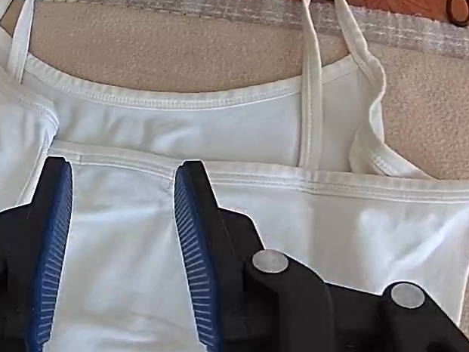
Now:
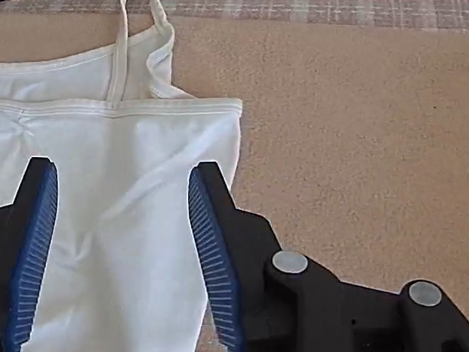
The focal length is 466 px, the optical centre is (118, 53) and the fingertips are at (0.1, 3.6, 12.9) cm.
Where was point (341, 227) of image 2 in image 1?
out of view
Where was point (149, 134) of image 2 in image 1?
[379, 227]
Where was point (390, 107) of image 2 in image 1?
out of view
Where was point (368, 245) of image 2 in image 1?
out of view
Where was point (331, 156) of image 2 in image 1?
out of view
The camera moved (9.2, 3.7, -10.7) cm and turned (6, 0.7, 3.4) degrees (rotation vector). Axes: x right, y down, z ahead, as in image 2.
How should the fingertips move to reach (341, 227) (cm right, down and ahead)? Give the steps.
In image 1: out of view, so can't triangulate
Depth by eye ≈ 20.7 cm
Right of the camera ≈ 11.4 cm
Down from the camera ≈ 8.9 cm
Offset = (right, down, depth) − fingertips = (11.4, 8.9, 20.7) − (0.1, 3.6, 12.9) = (11.3, 5.3, 7.8) cm
Between the fingers? no
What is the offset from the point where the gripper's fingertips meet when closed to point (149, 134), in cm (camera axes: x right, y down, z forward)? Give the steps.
In image 1: (379, 227)
Lens distortion: too large to triangulate
Depth by eye ≈ 26.3 cm
Right of the camera = (x − centre x) × depth ÷ focal length = (149 − 118) × 26.3 ÷ 466 = 1.7 cm
Down from the camera = (y − centre y) × depth ÷ focal length = (134 − 53) × 26.3 ÷ 466 = 4.6 cm
Offset = (right, down, depth) − fingertips = (1.7, 4.6, 26.3) − (0.1, 3.6, 12.9) = (1.6, 1.0, 13.4) cm
Between the fingers? no
